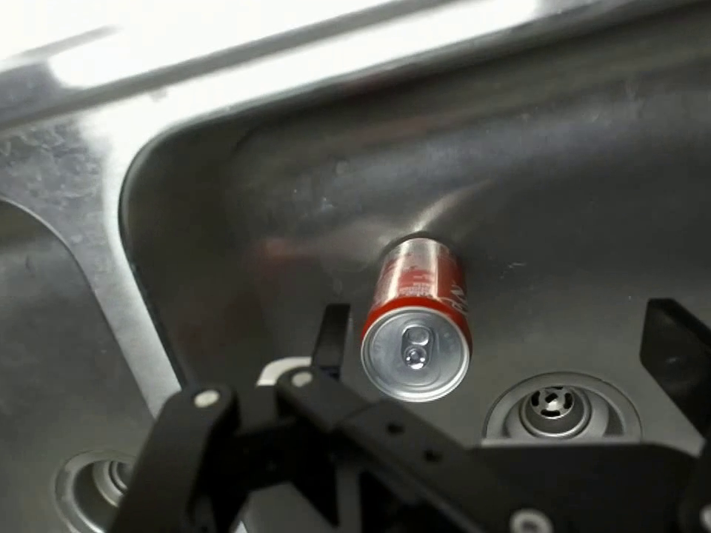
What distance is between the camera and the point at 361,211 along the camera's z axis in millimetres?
359

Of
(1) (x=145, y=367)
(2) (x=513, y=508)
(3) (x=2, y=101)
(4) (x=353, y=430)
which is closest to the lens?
(2) (x=513, y=508)

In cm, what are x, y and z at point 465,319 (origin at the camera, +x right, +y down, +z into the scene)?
(5.7, 2.7, 27.7)

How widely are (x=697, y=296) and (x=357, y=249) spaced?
226mm

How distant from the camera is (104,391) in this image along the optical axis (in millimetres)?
410

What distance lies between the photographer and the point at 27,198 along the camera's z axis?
0.800ft

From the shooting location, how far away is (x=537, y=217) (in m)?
0.341

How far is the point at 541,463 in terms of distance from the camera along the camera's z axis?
0.299ft

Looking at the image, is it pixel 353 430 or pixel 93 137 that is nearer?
pixel 353 430

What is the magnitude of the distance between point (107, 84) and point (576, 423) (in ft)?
1.195

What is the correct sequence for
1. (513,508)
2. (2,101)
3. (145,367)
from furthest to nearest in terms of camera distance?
(145,367), (2,101), (513,508)

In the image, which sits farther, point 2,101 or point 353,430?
point 2,101

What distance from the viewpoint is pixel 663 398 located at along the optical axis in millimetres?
370

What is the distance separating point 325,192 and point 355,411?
0.271 m

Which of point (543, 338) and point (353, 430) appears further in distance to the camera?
point (543, 338)

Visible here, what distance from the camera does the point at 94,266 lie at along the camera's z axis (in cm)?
25.2

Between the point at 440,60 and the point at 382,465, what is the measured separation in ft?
0.525

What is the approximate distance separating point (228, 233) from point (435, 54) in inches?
7.97

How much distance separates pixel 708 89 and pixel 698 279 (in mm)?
118

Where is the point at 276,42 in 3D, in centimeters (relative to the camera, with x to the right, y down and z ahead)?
(-2.8, -8.1, 20.0)

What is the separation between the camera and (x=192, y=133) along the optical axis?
0.230 m

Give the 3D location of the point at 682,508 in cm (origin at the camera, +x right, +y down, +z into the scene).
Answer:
(4.4, 3.3, 7.0)

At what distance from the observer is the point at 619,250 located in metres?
0.339
